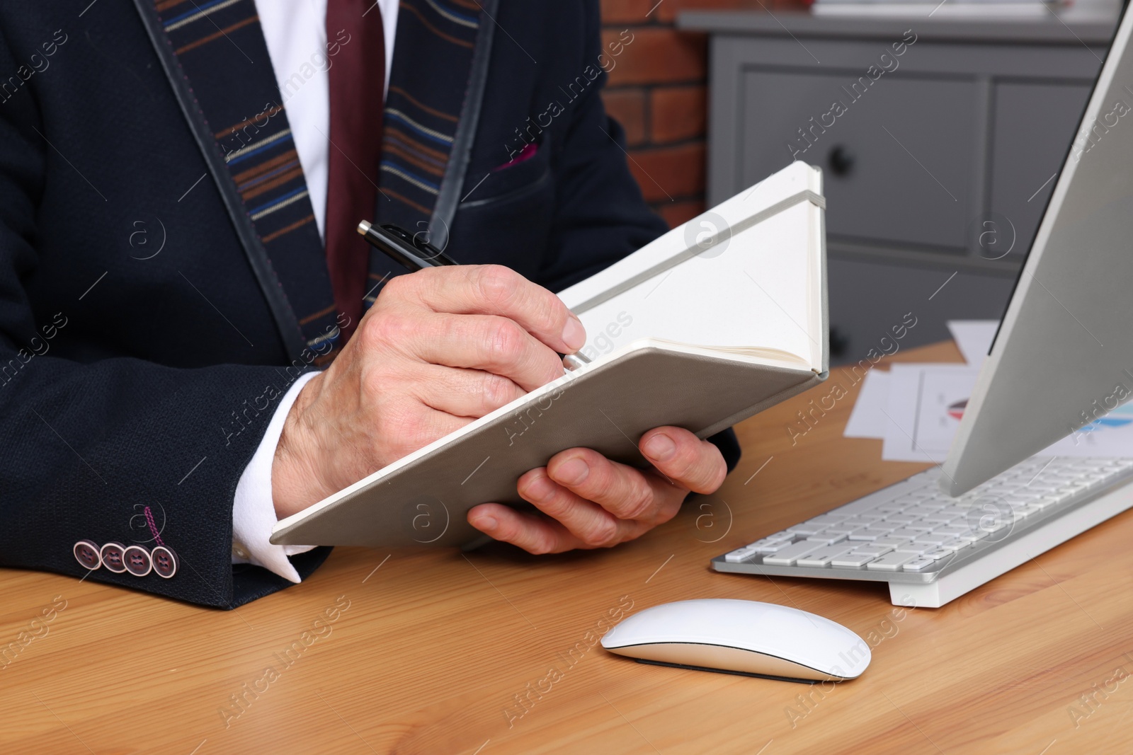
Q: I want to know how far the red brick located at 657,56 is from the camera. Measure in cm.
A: 183.2
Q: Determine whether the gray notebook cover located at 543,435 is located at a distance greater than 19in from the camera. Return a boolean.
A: True
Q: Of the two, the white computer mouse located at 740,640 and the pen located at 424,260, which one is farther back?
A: pen
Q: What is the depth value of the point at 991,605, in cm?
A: 69.2
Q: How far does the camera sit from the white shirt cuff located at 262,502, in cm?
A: 72.1
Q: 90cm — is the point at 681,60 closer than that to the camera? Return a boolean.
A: False
